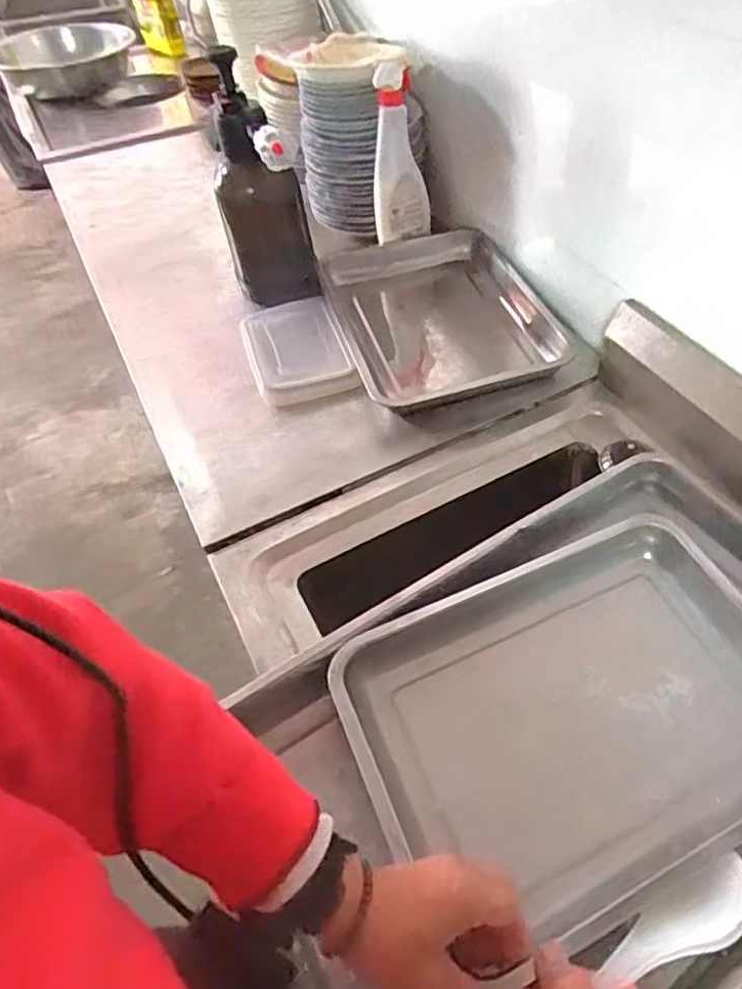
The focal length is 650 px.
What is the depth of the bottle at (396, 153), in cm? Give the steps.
Edges: (391, 62), (404, 239)
Actual span ~ 27.9 cm
Apparent span = sqrt((404 - 391)**2 + (239 - 62)**2) = 177 px
Depth = focal length * actual span / apparent span = 650 * 27.9 / 177 = 102.5 cm
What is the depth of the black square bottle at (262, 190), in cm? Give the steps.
Edges: (215, 46), (287, 303)
Actual span ~ 39.7 cm
Apparent span = sqrt((287 - 215)**2 + (303 - 46)**2) = 267 px
Depth = focal length * actual span / apparent span = 650 * 39.7 / 267 = 96.6 cm
